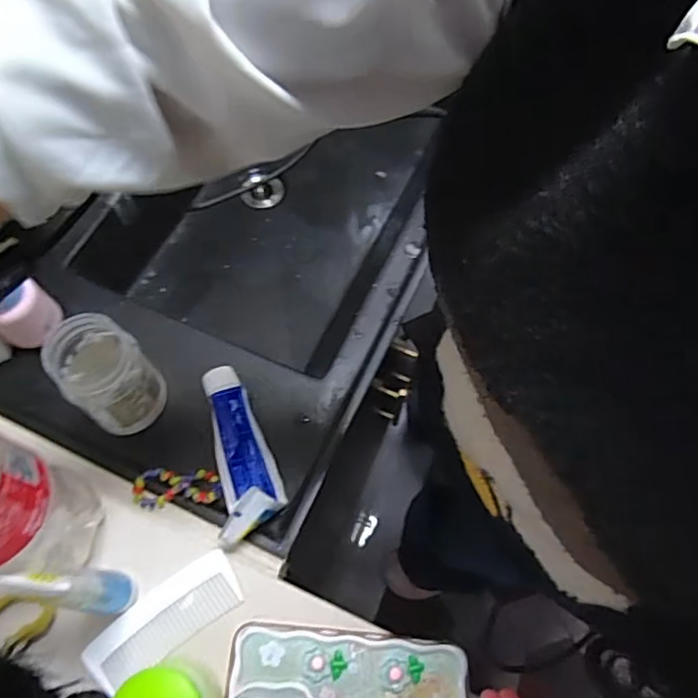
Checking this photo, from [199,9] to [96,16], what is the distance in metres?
0.04

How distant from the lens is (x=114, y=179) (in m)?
0.26

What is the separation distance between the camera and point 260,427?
0.58m

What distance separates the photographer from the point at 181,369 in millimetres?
595

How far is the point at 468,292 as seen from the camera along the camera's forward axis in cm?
25.8

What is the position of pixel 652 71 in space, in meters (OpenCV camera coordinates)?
(0.092, -0.084, 0.177)

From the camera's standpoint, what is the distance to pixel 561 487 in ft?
0.81

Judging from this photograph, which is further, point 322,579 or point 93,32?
point 322,579

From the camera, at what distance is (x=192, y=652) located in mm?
424

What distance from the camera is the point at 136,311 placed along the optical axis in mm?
630

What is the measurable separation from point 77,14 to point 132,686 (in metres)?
0.37

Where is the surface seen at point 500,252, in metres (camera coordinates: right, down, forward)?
(0.059, -0.038, 0.230)

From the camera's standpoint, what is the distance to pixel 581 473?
0.23 metres

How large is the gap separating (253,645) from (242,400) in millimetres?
231

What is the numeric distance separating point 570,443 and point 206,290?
2.034ft

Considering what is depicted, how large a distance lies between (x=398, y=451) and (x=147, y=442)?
88.5 centimetres

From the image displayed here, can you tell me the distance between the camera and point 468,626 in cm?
116.5

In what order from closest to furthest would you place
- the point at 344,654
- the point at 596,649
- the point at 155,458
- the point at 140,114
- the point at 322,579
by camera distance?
the point at 140,114, the point at 596,649, the point at 344,654, the point at 155,458, the point at 322,579

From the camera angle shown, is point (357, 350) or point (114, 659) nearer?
point (114, 659)

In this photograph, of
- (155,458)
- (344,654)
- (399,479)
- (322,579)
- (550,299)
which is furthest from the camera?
(322,579)

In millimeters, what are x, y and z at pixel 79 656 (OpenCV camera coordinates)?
(-193, 220, 419)

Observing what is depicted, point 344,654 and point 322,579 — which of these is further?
point 322,579

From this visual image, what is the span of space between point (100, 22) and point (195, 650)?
398 millimetres
